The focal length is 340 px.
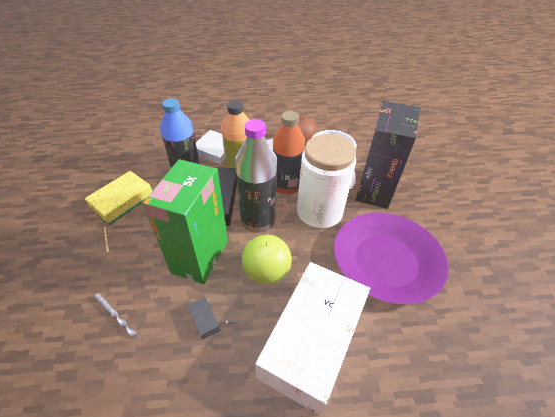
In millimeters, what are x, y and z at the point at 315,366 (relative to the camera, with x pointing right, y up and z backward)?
(46, -191, -407)

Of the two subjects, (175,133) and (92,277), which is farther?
(175,133)

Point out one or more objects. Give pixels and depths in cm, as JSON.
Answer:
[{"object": "block", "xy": [204, 318], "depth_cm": 48.7}, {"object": "bottle", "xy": [178, 134], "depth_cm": 63.7}, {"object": "sponge", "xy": [119, 197], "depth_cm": 63.2}]

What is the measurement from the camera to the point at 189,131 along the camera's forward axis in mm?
651

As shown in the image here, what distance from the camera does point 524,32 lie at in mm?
1272

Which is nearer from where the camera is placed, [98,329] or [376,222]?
[98,329]

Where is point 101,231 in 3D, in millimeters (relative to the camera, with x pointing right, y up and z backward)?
(-328, -43, -613)

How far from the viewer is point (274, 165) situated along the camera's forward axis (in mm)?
526

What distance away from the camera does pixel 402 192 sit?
27.57 inches

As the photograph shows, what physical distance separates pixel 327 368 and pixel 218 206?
0.891 feet

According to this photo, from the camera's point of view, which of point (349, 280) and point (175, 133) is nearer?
point (349, 280)

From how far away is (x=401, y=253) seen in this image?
59.2 centimetres

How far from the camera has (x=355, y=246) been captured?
0.60 metres

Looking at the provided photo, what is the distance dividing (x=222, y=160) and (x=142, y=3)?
116.9 cm

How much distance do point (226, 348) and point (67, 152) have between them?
0.61 meters

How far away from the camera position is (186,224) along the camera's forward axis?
43.1 cm

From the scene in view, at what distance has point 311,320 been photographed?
44.6 cm

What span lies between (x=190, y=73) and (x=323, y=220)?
70.5 centimetres
